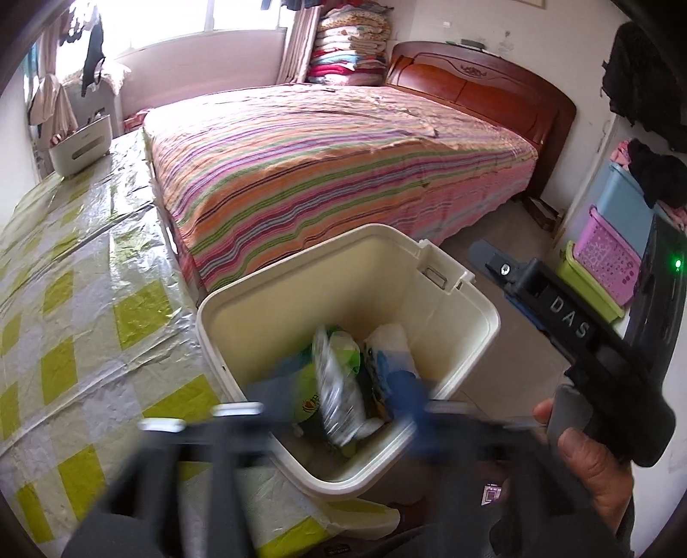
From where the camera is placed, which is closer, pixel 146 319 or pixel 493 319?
pixel 146 319

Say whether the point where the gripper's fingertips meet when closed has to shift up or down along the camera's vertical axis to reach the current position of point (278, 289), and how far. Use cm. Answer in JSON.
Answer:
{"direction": "up", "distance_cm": 3.7}

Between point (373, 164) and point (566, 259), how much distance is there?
0.960m

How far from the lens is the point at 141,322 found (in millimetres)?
168

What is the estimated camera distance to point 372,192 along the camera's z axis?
1.592 ft

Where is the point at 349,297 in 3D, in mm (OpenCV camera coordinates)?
(7, 7, 307)

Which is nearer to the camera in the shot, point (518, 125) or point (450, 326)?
point (450, 326)

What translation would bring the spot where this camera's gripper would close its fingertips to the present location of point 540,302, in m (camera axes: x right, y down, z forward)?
(0.086, -0.030, -0.039)

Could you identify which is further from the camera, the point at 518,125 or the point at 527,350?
the point at 518,125

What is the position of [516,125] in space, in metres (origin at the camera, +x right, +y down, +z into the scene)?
(1.217, -1.171, 1.283)

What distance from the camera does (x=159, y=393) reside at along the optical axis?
136 millimetres

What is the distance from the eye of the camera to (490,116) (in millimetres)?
1389

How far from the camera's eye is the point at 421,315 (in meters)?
0.288

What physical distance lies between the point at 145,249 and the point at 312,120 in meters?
0.530

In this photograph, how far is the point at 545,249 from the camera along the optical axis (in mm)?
1265

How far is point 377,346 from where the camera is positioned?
0.982 feet

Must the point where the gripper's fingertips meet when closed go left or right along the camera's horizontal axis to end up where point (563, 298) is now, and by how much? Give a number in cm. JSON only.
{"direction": "right", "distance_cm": 9.4}

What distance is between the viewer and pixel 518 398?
638 millimetres

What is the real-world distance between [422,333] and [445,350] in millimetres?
36

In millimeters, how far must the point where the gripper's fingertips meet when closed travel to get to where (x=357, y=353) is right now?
146

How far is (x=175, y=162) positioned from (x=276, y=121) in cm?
26.3

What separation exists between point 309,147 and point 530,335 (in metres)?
0.966

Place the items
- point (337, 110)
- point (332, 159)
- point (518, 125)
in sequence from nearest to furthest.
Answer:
point (332, 159) → point (337, 110) → point (518, 125)

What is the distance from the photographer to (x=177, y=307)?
18.3cm

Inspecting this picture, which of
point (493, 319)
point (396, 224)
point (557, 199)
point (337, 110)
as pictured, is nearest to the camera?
point (493, 319)

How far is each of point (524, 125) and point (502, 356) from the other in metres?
1.638

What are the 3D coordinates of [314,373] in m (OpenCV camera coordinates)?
(-0.031, 0.085, 0.263)
